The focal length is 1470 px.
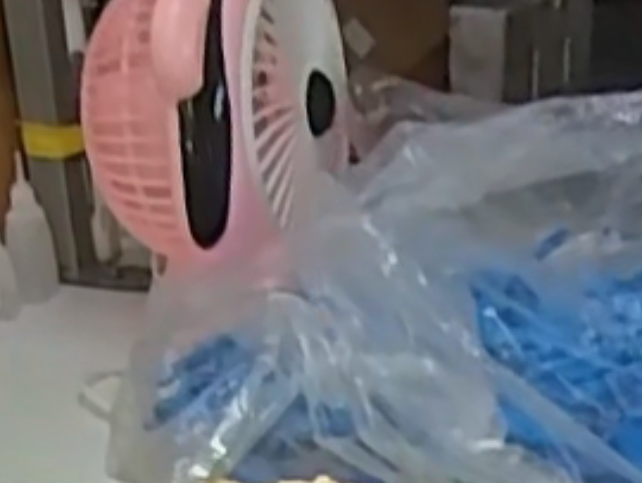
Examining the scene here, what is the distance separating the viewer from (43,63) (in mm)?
1043

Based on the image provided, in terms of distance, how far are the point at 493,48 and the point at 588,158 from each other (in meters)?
0.41

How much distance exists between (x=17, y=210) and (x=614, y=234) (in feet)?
1.44

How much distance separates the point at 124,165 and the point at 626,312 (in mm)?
317

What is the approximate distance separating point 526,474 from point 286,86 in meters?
0.35

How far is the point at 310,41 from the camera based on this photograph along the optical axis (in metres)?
0.92

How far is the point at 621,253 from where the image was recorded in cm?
79.1

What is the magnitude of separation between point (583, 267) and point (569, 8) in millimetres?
552

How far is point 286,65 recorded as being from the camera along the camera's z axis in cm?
89.1

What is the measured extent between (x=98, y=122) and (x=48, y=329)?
189 mm

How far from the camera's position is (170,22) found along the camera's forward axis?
34.15 inches

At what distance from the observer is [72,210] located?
1.07 meters

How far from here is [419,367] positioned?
631 millimetres

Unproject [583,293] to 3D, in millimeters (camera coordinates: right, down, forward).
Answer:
(136, 27, 762)

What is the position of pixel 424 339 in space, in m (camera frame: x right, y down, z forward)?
(0.044, 0.041, 0.624)

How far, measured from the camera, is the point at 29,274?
40.49 inches

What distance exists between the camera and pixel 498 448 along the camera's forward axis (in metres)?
0.63

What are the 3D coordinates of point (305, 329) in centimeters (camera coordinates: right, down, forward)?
(-0.7, 3.7, 62.1)
